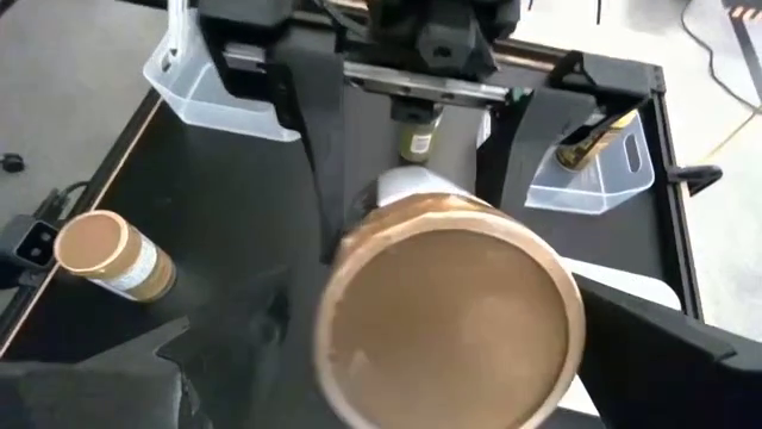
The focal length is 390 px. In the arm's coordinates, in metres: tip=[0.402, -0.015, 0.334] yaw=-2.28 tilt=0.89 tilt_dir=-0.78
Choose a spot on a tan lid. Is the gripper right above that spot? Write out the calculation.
Tan lid: pixel (450, 328)
Where the gripper would land: (426, 282)
Offset right in the image ≈ 0.001 m
Offset up in the image ≈ -0.018 m
Image right, in the arm's axes = (cos(yaw), sin(yaw)) = (cos(-2.28), sin(-2.28)) = (-0.651, -0.759)
Image up, in the arm's axes = (-sin(yaw), cos(yaw)) = (0.759, -0.651)
Move = offset right * image right + offset up * image up = 0.001 * (-0.651, -0.759) + (-0.018) * (0.759, -0.651) = (-0.014, 0.011) m
Goal = tip + move = (0.402, -0.015) + (-0.014, 0.011) = (0.388, -0.004) m
Length of the move = sqrt((-0.014)^2 + 0.011^2) = 0.018 m
Lined up (within 0.02 m)? 0.018 < 0.02, so yes
